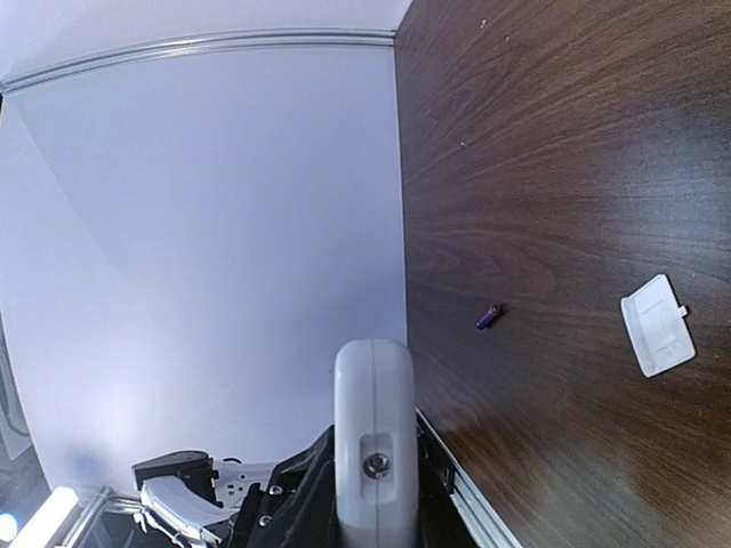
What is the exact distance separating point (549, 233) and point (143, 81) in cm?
80.1

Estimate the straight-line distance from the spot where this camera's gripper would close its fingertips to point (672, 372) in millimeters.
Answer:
177

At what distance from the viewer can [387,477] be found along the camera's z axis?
2.56 inches

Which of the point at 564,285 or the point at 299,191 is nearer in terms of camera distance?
the point at 564,285

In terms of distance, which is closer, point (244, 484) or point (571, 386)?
point (571, 386)

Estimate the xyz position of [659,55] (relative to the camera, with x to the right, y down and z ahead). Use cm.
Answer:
(15.7, -11.7, 14.6)

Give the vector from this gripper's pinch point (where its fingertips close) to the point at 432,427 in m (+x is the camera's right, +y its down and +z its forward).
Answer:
(0.098, 0.198, 0.497)

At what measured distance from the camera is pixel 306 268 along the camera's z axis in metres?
0.729

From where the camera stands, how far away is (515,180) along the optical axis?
0.320 m

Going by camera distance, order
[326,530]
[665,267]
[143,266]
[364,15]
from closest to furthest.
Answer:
[326,530]
[665,267]
[364,15]
[143,266]

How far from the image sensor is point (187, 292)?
694mm

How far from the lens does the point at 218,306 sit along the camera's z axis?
2.318ft

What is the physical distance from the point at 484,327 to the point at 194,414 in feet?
2.064

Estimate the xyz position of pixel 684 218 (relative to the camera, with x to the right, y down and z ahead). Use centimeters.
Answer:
(16.1, -2.7, 15.2)

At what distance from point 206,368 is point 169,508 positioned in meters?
0.419

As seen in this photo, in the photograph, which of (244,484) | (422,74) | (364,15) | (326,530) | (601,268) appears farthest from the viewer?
(364,15)

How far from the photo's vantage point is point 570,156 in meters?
0.242

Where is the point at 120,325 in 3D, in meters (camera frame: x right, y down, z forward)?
(-0.511, 0.111, 0.673)

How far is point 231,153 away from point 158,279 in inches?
11.16

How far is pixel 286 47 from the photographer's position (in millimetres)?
692

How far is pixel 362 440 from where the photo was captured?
0.068 meters

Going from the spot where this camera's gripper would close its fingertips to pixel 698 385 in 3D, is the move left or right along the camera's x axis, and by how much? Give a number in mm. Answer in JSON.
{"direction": "right", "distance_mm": 166}

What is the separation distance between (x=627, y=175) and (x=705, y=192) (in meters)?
0.058

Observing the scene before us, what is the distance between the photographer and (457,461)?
480 millimetres

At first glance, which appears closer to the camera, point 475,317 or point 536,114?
point 536,114

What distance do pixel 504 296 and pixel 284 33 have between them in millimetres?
671

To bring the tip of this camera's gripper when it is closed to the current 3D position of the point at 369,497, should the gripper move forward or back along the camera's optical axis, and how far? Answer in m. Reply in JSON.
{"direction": "back", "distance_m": 0.028}
